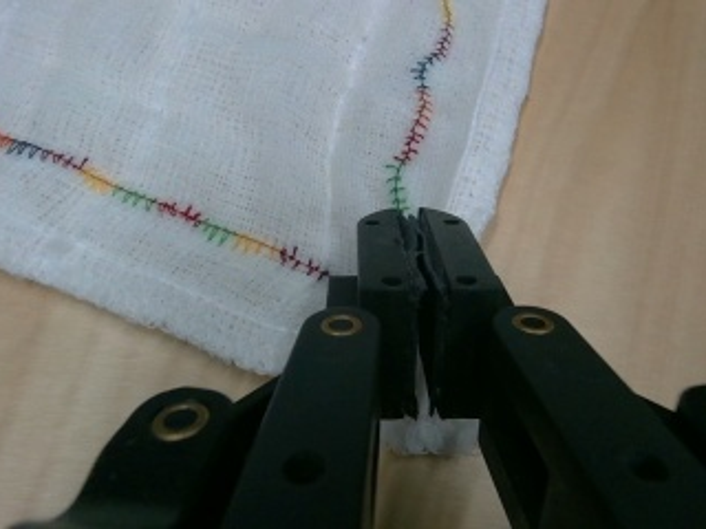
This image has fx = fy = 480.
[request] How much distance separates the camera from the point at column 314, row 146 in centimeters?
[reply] 12.5 cm.
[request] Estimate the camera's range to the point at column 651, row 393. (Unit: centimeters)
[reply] 10.5 cm.
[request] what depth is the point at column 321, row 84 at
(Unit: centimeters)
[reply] 13.1 cm.
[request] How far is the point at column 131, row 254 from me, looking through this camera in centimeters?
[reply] 11.2 cm.
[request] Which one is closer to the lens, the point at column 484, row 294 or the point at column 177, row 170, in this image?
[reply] The point at column 484, row 294.
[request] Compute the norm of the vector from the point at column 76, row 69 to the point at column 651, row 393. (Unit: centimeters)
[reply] 16.7 cm.
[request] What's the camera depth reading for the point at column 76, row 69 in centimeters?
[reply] 13.1 cm.
